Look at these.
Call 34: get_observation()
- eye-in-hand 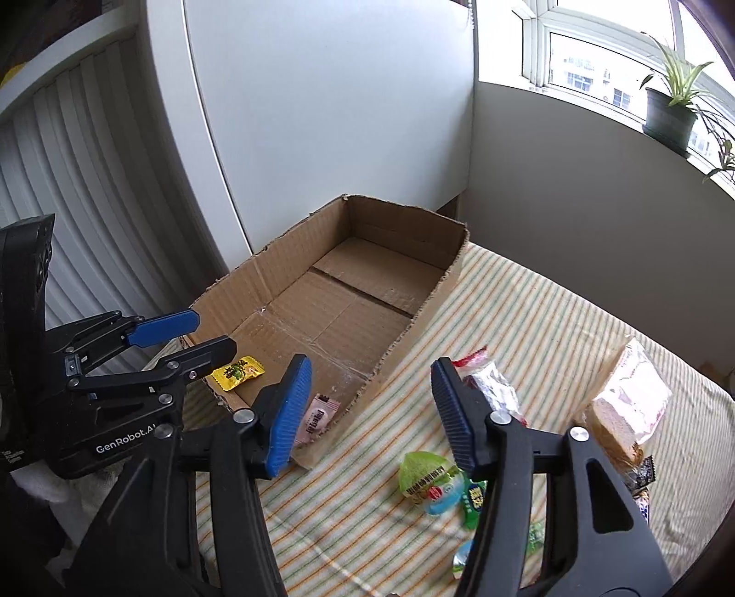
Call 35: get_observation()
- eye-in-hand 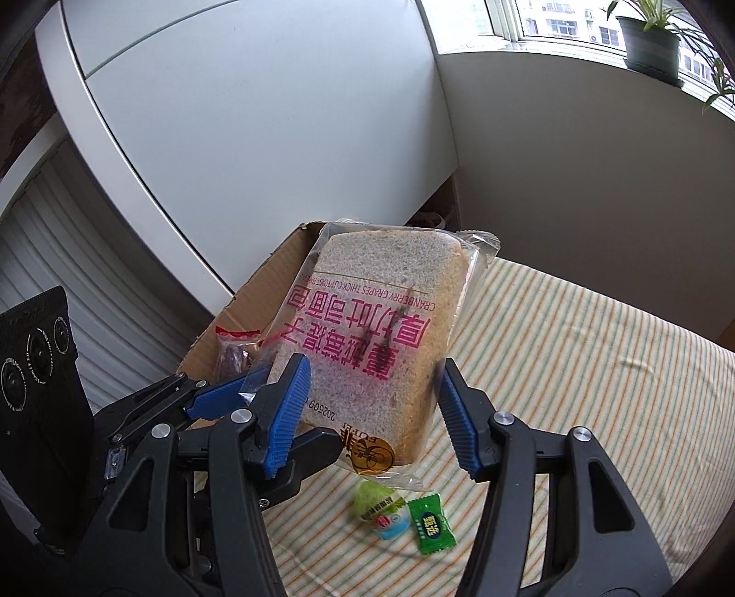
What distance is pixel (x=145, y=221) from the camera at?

about 232 millimeters

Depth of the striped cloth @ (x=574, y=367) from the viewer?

about 186 millimeters

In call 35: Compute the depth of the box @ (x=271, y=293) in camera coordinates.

about 329 millimeters

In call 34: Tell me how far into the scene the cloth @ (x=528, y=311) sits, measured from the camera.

about 261 millimeters

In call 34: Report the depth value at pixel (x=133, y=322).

about 142 millimeters

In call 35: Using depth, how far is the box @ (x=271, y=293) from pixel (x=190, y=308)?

about 222 millimeters

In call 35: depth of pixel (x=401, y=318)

about 114 millimeters

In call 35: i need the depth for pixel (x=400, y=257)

about 129 millimeters

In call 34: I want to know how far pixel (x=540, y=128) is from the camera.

about 481 millimeters

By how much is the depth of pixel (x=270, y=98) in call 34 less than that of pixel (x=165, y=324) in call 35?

151 millimeters

